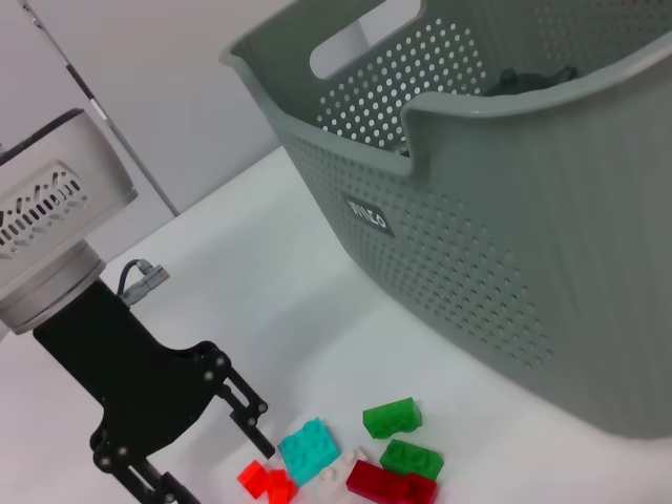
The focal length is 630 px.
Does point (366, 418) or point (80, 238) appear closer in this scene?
point (80, 238)

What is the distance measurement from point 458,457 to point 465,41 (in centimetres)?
35.7

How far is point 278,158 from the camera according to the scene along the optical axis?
0.792m

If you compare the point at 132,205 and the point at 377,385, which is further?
the point at 132,205

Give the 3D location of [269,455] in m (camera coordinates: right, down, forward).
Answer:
(-0.046, 0.125, 0.400)

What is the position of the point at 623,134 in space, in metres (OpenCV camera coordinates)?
(0.087, -0.037, 0.198)

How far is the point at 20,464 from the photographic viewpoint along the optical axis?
52.6 cm

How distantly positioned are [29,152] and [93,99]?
47.1 cm

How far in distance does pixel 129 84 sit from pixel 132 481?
0.513 metres

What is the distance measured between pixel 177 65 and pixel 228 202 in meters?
0.166

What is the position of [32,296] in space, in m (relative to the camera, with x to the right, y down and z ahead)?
(-0.147, 0.020, 0.304)

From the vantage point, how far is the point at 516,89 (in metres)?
0.525

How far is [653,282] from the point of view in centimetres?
23.6

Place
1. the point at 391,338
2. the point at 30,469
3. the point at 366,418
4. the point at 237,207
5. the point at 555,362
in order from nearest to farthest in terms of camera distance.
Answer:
the point at 555,362, the point at 366,418, the point at 391,338, the point at 30,469, the point at 237,207

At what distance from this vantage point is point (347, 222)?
1.446 feet

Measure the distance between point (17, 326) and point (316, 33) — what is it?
1.024 feet

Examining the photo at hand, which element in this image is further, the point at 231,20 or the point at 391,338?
the point at 231,20

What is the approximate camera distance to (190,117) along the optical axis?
0.766 m

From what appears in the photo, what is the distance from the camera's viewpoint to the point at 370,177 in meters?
0.329

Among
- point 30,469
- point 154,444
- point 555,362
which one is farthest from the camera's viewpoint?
point 30,469

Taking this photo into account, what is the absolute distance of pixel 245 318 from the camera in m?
0.546

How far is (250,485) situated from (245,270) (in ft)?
0.863

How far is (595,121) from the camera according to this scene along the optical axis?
0.194 metres
